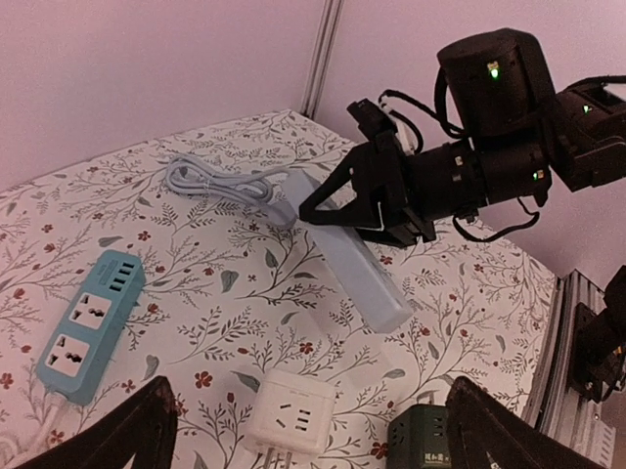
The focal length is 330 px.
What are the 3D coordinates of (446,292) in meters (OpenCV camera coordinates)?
(0.182, 0.085, 0.416)

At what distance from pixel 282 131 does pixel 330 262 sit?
48.4 centimetres

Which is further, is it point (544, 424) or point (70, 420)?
point (544, 424)

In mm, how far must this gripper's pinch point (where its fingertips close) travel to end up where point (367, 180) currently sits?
178

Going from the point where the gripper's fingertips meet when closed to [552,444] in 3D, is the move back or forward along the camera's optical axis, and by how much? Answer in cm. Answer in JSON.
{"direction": "back", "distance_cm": 4.2}

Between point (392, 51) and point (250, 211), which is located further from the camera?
point (392, 51)

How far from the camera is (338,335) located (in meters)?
0.33

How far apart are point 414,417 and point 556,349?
1.024 ft

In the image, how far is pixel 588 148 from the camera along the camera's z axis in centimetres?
16.6

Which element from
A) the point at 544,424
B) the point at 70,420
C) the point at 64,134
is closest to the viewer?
the point at 70,420

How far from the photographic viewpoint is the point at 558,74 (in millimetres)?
428

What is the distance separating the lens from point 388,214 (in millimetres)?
245

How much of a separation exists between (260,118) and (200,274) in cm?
46.4

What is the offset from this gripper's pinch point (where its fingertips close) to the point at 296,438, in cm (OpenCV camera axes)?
(-0.9, 8.9, 10.3)

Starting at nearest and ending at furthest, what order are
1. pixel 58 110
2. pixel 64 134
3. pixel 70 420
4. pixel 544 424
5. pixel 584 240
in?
pixel 70 420, pixel 544 424, pixel 58 110, pixel 64 134, pixel 584 240

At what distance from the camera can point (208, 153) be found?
0.55m

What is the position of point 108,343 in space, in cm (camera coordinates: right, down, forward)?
(-18.1, 10.2, 24.9)

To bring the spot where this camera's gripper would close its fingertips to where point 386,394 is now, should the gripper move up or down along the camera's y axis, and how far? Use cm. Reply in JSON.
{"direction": "down", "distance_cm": 10.7}

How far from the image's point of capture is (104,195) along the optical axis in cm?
41.6

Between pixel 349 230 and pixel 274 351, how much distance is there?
0.14 meters

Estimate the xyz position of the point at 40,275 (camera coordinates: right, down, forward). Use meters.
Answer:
(-0.307, 0.052, 0.293)

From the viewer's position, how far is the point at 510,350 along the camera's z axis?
35.6 centimetres

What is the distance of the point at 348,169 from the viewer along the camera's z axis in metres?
0.26

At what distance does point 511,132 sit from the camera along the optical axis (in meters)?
0.20

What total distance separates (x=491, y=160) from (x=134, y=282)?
1.091 ft

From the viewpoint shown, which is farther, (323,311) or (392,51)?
(392,51)

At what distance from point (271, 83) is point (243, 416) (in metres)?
0.66
